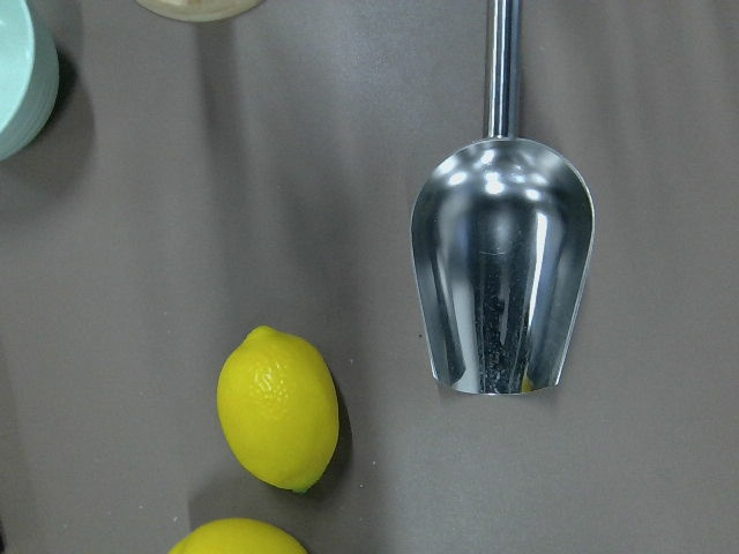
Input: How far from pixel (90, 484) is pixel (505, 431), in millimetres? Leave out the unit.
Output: 272
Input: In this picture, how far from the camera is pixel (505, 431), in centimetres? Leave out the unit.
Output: 32.4
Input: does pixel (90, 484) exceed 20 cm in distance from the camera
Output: yep
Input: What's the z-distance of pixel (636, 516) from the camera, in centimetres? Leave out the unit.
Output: 31.5
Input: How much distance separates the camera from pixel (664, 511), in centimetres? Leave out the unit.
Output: 31.3
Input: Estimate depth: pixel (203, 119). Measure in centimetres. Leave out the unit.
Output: 34.9
